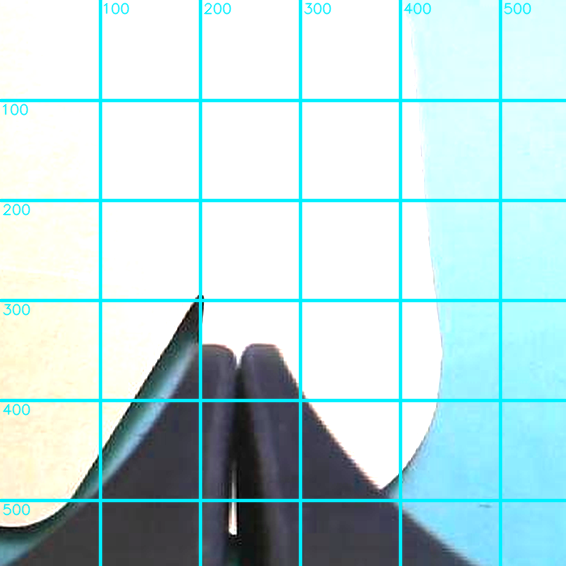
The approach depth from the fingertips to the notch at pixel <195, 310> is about 7.2 in.
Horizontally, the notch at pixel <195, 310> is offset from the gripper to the left.
